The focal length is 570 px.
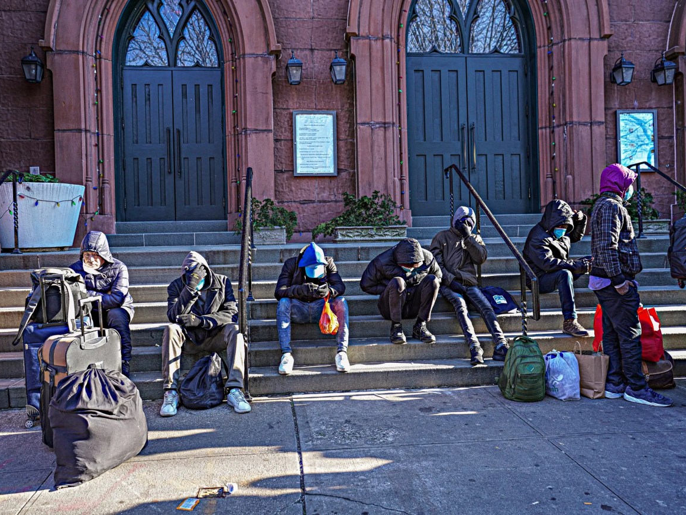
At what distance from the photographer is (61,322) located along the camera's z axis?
4732 millimetres

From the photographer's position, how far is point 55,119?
8.77m

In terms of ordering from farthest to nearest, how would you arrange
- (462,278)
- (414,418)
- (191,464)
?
1. (462,278)
2. (414,418)
3. (191,464)

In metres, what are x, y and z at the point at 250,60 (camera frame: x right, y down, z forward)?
(-1.48, -3.15, 9.13)

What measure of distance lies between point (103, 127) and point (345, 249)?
4.48m

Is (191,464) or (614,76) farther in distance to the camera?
(614,76)

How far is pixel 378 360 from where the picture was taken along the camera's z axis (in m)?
5.87

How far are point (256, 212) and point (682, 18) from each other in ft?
26.1

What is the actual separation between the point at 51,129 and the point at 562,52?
849 cm

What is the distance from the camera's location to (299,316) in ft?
19.2

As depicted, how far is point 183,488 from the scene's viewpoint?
11.4ft

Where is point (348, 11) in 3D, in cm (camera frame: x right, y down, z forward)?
(9, -401, 931)

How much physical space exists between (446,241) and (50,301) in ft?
13.7

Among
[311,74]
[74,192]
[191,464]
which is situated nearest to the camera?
[191,464]

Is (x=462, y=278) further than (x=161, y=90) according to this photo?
No

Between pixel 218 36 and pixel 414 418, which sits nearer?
pixel 414 418

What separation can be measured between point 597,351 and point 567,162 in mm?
5149

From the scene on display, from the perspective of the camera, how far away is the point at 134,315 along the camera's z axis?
629cm

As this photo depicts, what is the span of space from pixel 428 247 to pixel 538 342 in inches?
90.4

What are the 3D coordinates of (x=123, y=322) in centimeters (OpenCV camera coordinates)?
(-210, 62, 545)

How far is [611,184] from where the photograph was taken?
519cm

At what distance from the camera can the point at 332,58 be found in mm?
9484

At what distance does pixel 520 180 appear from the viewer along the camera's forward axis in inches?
402
